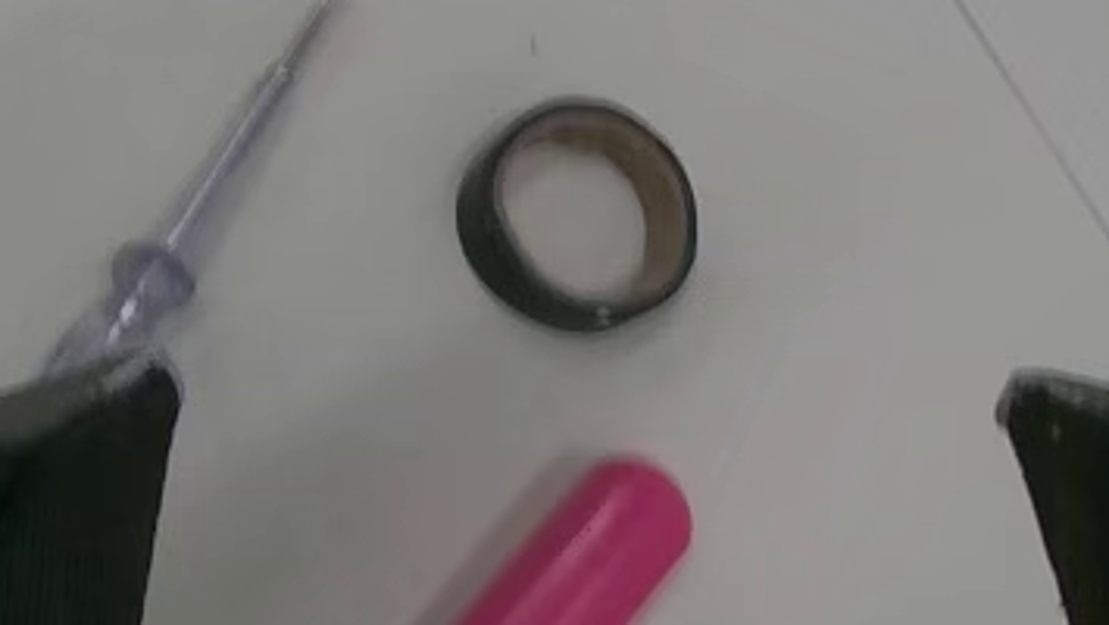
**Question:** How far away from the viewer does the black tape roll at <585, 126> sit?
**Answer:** 222 mm.

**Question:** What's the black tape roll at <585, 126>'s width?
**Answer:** 42 mm.

